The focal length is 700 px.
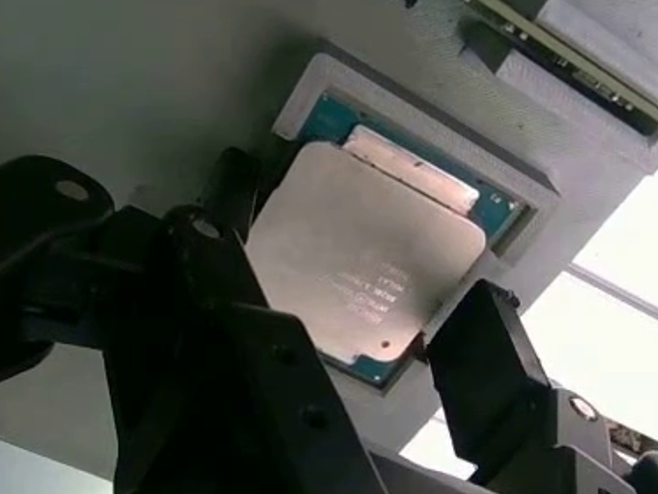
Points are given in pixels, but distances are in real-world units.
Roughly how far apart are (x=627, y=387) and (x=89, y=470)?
5.93 inches

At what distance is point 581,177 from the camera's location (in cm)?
15.1

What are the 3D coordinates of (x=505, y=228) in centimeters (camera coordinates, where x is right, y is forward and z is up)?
(3.6, 14.6, 0.4)

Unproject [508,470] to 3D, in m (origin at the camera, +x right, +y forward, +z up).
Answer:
(0.030, 0.115, -0.037)

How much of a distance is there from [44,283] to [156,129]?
0.05m

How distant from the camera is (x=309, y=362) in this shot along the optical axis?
90 mm

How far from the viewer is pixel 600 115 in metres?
0.12

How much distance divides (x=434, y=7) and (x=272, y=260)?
58 mm

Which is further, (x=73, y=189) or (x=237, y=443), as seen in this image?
(x=73, y=189)

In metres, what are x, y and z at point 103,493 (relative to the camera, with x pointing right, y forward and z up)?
(-0.068, 0.204, -0.074)

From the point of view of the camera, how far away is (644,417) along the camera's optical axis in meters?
0.19

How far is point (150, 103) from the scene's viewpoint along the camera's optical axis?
0.14 metres

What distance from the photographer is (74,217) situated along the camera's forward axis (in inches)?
3.99

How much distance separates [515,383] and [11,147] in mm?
113

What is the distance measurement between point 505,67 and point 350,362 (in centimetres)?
7.3

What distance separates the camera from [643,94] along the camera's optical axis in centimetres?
12.1

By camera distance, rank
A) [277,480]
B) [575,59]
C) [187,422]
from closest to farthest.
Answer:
[277,480] → [187,422] → [575,59]

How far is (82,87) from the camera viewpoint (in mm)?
142

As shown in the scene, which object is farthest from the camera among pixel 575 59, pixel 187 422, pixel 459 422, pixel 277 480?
pixel 459 422

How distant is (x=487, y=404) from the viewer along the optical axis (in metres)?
0.13

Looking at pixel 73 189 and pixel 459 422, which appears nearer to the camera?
pixel 73 189

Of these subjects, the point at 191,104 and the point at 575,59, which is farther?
the point at 191,104

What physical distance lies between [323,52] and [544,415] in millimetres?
75
